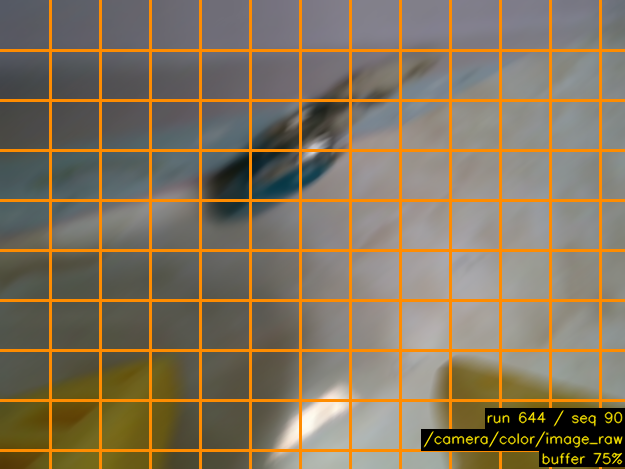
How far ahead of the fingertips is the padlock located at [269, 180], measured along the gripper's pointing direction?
14 mm
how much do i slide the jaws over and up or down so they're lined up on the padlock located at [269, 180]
left 9 mm; up 46 mm
